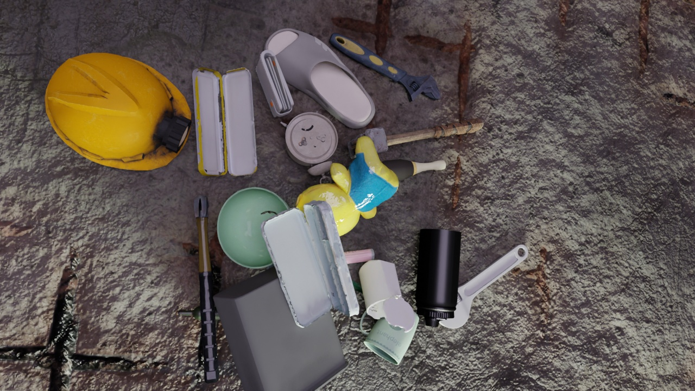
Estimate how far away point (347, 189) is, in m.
0.902
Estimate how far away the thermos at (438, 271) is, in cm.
103.9
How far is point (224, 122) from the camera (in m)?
0.930
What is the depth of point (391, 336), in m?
0.976
